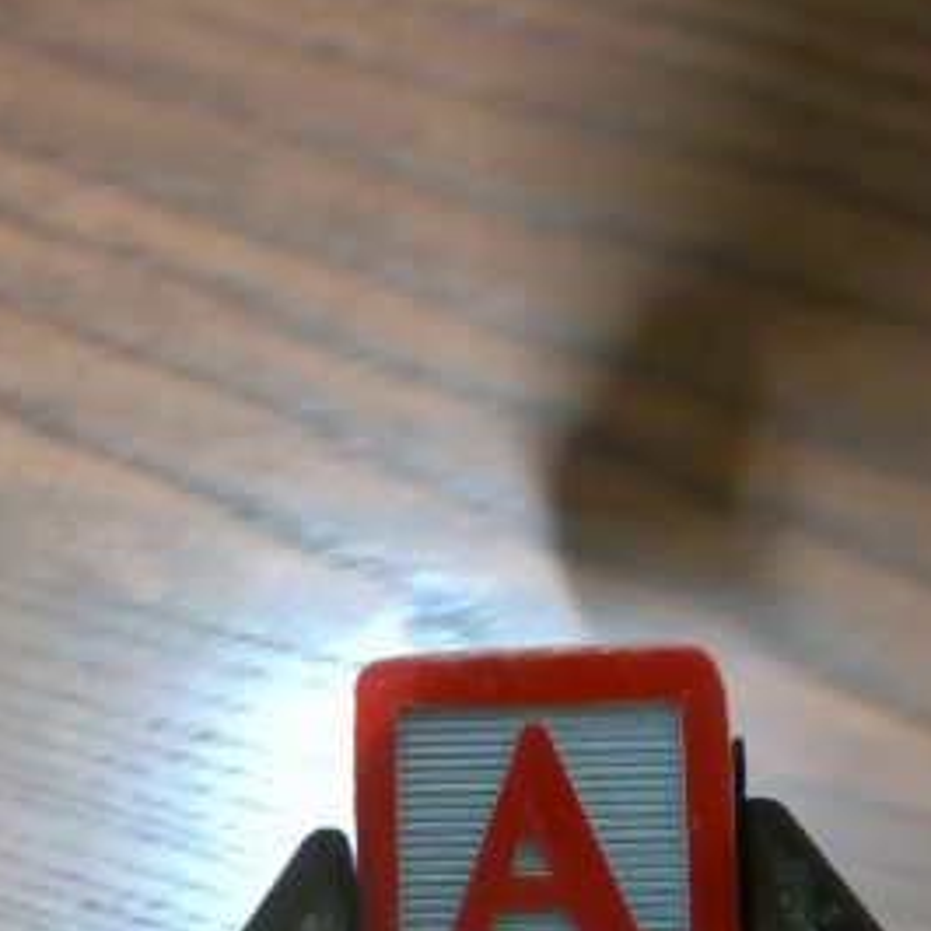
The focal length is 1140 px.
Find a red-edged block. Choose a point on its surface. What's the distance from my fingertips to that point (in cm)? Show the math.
Where the fingertips would meet: at (511, 920), depth: about 9.5 cm
Red-edged block: at (544, 764), depth: about 8.8 cm
Ahead = object depth - fingertip depth = 8.8 - 9.5 = -0.7 cm
Right of the fingertips: about 0.3 cm
Down from the fingertips: about -1.5 cm
Straight-line distance = sqrt(ahead^2 + right^2 + down^2) = sqrt((-0.7)^2 + 0.3^2 + (-1.5)^2) = 1.7 cm
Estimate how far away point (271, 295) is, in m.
0.149
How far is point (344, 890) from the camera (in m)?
0.084
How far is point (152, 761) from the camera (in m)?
0.165
